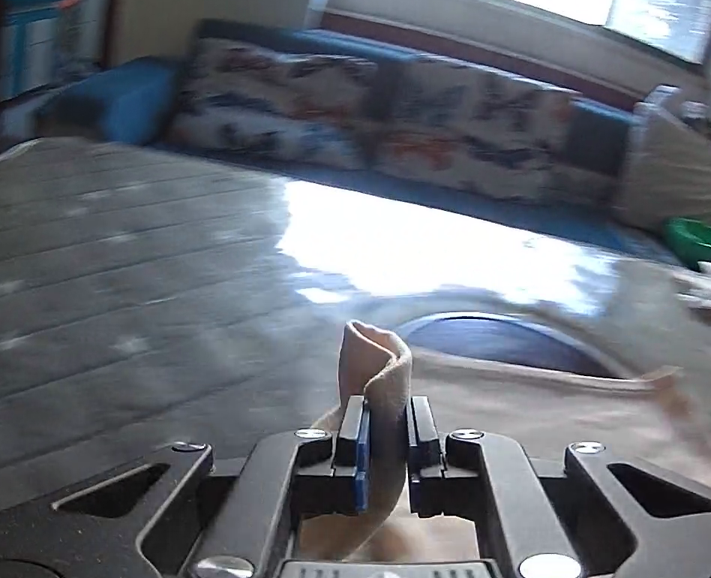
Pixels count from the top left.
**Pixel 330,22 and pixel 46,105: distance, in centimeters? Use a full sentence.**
Measured in 3D, the distance from pixel 330,22 to pixel 46,105 is 120.7 centimeters.

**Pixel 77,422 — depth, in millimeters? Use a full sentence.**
Pixel 77,422 lies at roughly 291 millimeters from the camera.

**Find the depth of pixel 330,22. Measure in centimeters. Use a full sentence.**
Measured from the camera, pixel 330,22 is 203.5 centimeters away.

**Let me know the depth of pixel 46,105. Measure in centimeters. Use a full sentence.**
In camera coordinates, pixel 46,105 has a depth of 124.6 centimeters.

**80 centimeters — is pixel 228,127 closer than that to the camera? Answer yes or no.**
no

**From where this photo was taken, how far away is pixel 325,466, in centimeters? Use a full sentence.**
The camera sees pixel 325,466 at a depth of 11.2 centimeters.

